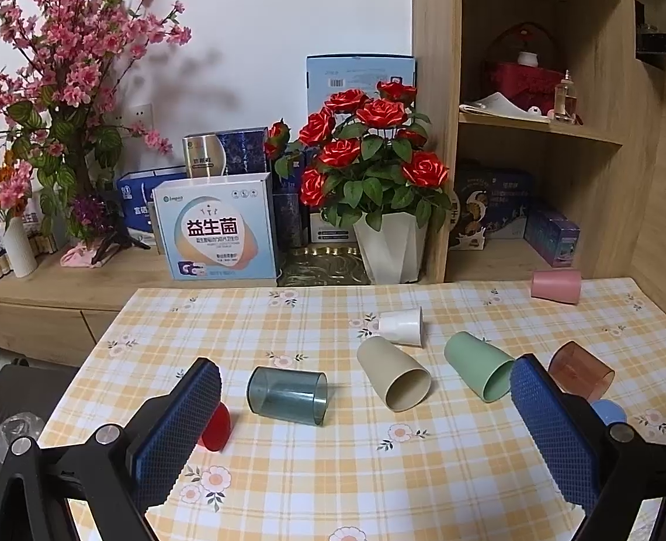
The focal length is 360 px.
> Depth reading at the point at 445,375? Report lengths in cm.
50.9 centimeters
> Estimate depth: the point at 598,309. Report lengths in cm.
61.0 centimeters
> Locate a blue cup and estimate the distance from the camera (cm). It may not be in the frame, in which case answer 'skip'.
610,412, 28.6 centimeters
